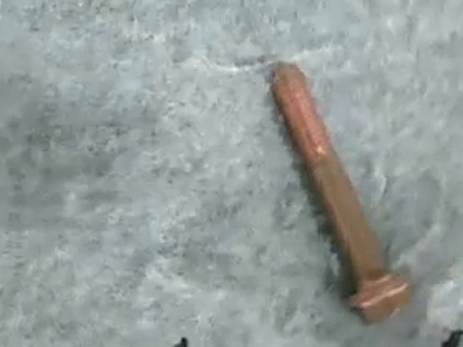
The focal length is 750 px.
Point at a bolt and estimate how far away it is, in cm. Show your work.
Pixel: (336, 191)
Edge pixels: (271, 77), (390, 314)
Size in the image = √((390 - 271)² + (314 - 77)²) = 265 px
True size ≈ 7.3 cm
Depth = focal length · true size / size in the image = 750 · 7.3 / 265 = 20.7 cm
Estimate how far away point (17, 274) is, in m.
0.195
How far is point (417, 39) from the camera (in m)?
0.221
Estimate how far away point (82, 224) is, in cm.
19.9
